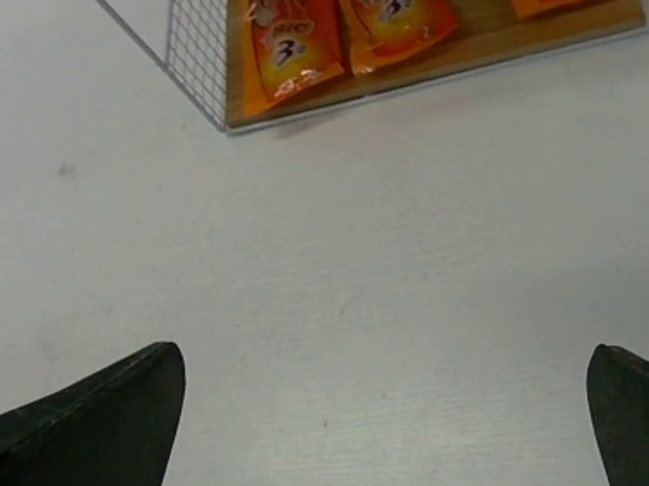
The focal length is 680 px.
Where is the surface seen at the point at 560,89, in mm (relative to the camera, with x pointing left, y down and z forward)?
(-150, -97, 419)

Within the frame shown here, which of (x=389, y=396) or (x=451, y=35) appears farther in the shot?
(x=451, y=35)

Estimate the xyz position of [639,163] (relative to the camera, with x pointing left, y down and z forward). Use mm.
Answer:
(-185, -47, 382)

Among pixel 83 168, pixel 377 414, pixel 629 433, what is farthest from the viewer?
pixel 83 168

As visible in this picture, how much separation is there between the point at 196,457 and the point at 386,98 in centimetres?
26.6

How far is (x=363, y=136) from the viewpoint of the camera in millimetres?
460

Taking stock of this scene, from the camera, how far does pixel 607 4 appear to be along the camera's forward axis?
412 millimetres

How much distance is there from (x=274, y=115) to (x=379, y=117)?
0.076 meters

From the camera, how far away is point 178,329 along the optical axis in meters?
0.459

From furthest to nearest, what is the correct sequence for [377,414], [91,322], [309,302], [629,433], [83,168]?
[83,168], [91,322], [309,302], [377,414], [629,433]

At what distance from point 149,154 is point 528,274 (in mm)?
300

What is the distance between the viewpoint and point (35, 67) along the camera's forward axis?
0.613 meters

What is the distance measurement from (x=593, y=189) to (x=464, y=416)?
15.3 centimetres

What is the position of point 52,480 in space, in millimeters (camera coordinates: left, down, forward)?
(38, 33, 97)

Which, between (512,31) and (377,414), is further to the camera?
(512,31)

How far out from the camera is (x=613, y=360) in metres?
0.124

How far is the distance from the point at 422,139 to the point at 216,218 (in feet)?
0.502

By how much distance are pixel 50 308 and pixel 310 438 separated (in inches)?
9.05

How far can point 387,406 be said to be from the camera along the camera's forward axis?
0.386 meters

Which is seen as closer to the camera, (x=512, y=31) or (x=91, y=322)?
(x=512, y=31)

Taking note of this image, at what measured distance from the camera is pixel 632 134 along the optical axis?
1.280ft

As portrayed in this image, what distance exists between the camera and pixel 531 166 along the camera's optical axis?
40.7 cm

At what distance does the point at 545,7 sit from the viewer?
0.409 metres
